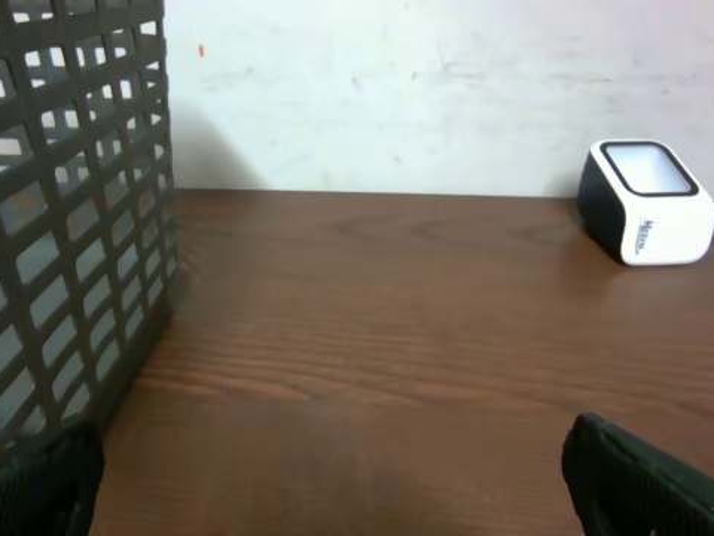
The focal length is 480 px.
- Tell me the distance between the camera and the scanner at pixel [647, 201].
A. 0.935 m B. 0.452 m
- B.
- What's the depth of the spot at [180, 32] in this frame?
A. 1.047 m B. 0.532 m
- B.
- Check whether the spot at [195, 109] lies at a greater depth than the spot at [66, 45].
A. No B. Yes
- B.
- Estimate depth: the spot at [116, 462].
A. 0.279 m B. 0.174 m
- A.
